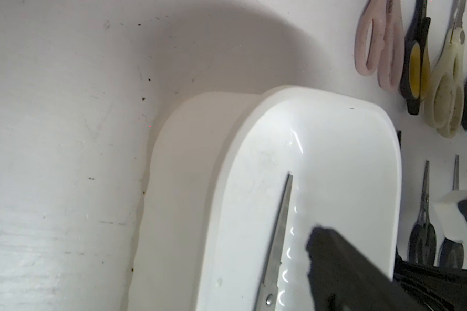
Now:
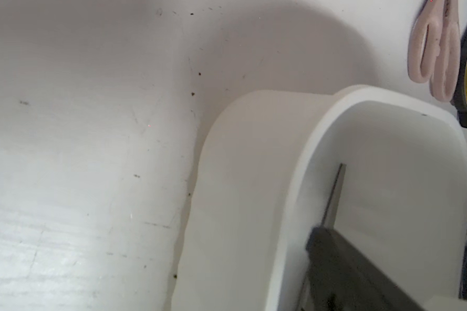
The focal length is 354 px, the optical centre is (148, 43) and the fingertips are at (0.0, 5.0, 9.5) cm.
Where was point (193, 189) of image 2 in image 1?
[146, 188]
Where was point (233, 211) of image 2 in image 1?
[175, 206]
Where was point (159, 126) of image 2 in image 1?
[111, 131]
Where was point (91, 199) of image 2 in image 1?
[46, 203]
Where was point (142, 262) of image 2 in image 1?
[100, 258]
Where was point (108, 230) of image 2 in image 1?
[65, 231]
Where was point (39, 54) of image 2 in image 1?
out of view
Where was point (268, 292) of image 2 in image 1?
[199, 285]
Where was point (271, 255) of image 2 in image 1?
[202, 247]
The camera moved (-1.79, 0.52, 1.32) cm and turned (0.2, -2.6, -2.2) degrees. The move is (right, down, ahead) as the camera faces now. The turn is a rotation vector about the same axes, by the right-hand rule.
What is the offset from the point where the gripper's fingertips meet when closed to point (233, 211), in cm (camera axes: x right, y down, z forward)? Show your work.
Same point in image 1: (175, 206)
Lens distortion: small
With the camera's turn undone = (175, 206) rotated by (-0.2, 2.6, 2.2) degrees = (185, 209)
Parallax in x = 185 − 233 = -48 px
Pixels from centre = 185 − 148 = 37 px
Depth = (focal length × move right − pixels from centre × move ahead) ÷ parallax = (354 × (-1.79) − 37 × 1.32) ÷ (-48) = (-633.66 − 48.84) ÷ (-48) = -682.5 ÷ (-48) = 14.2 cm
Right of the camera ≈ 3.4 cm
Down from the camera ≈ 6.3 cm
From the fingertips = (right, down, depth) − fingertips = (3.4, 6.3, 14.2) − (0.0, 5.0, 9.5) = (3.4, 1.3, 4.7) cm
Between the fingers? no
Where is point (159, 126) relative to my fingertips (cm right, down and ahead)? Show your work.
Same point in image 1: (111, 131)
Lens distortion: small
With the camera's turn undone = (111, 131) rotated by (-0.2, 2.6, 2.2) degrees = (124, 131)
Parallax in x = 124 − 159 = -35 px
Pixels from centre = 124 − 148 = -24 px
Depth = (focal length × move right − pixels from centre × move ahead) ÷ parallax = (354 × (-1.79) − (-24) × 1.32) ÷ (-35) = (-633.66 − (-31.68)) ÷ (-35) = -601.98 ÷ (-35) = 17.2 cm
Right of the camera ≈ 0.5 cm
Down from the camera ≈ 3.8 cm
From the fingertips = (right, down, depth) − fingertips = (0.5, 3.8, 17.2) − (0.0, 5.0, 9.5) = (0.5, -1.2, 7.7) cm
Between the fingers? no
